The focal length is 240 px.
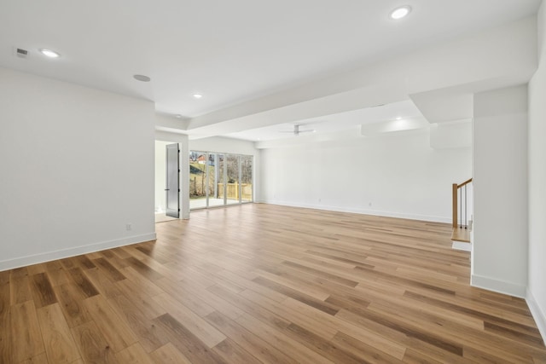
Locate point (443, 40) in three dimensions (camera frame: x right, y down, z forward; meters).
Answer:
(1.83, -1.52, 2.54)

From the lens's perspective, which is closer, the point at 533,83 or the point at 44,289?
the point at 533,83

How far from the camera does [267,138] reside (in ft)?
31.2

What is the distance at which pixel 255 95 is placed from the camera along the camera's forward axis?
428 centimetres

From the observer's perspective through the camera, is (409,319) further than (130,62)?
No

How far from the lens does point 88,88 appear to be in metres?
3.89

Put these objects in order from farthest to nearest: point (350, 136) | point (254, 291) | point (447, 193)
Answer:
point (350, 136) → point (447, 193) → point (254, 291)

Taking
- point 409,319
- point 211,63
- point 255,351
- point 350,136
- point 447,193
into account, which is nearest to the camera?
point 255,351

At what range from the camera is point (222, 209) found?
903 cm

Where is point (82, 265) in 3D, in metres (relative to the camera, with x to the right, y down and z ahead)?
(-2.75, 1.20, 3.40)

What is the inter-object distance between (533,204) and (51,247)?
6.07 metres

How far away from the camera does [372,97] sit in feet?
11.4

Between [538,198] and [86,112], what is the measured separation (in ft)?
19.2

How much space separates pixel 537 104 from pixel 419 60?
116cm

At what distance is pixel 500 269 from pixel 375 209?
16.7 ft

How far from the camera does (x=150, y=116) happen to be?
466 centimetres

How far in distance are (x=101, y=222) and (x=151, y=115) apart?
7.11 ft

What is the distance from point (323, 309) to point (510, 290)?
212cm

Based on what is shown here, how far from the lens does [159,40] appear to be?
256cm

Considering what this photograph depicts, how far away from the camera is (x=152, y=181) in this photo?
4699mm

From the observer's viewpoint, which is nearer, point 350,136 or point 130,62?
point 130,62

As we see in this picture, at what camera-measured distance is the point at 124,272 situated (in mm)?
3152

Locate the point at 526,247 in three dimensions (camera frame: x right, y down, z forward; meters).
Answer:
(2.69, 0.70, 2.50)
